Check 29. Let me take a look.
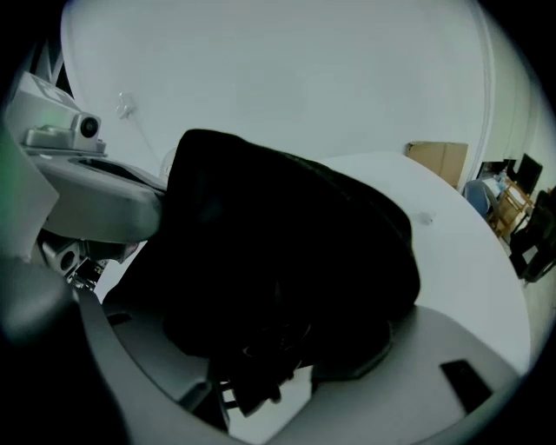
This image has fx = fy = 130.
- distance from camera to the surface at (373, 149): 41.0 centimeters.
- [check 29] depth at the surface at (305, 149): 43.2 centimeters.
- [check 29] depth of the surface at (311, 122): 36.6 centimeters.
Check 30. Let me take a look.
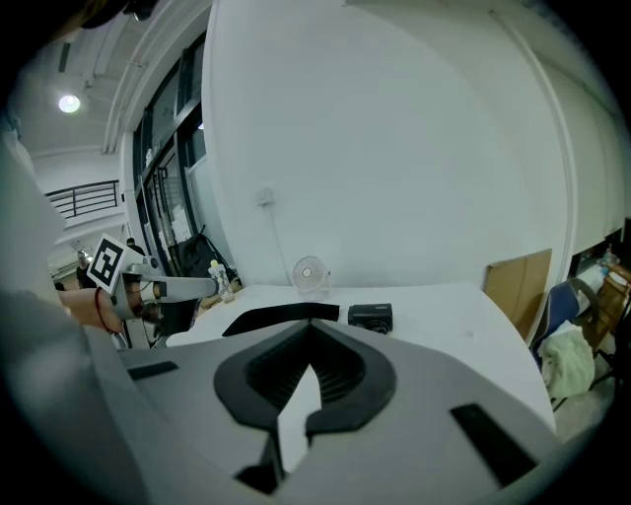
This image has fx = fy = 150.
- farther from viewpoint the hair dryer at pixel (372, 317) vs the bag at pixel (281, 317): The bag.
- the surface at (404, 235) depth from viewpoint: 57.9 centimeters.
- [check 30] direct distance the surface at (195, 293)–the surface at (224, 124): 106.1 centimeters.
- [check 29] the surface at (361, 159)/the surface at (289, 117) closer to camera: The surface at (361, 159).
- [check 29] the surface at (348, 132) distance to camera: 37.9 centimeters.
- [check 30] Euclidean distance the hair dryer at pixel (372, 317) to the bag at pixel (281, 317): 28.6 centimeters.
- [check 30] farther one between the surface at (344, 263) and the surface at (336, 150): The surface at (344, 263).
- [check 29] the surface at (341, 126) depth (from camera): 36.7 centimeters.
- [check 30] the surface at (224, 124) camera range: 67.7 centimeters.
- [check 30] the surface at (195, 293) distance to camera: 15.8 centimeters.
